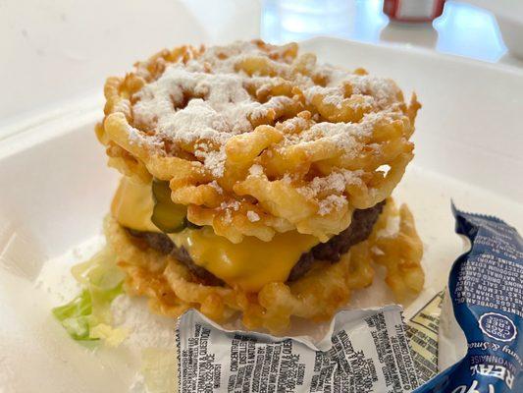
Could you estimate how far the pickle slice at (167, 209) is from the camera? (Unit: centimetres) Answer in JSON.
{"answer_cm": 30.8}
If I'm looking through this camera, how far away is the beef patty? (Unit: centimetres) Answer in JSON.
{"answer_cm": 31.2}
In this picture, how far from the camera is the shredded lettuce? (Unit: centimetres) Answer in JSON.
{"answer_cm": 33.1}
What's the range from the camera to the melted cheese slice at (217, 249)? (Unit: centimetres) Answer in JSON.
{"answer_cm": 30.4}
